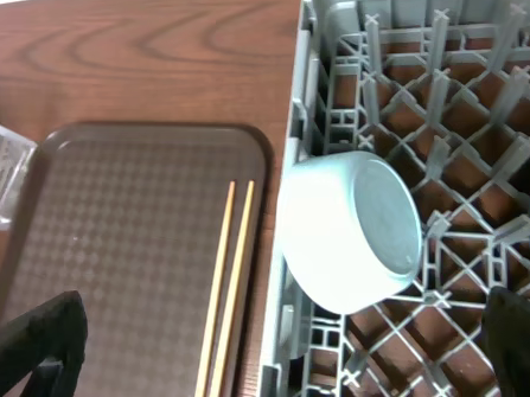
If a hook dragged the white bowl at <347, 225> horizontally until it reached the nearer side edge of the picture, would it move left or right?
Right.
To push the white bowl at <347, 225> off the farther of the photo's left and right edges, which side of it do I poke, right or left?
Right.
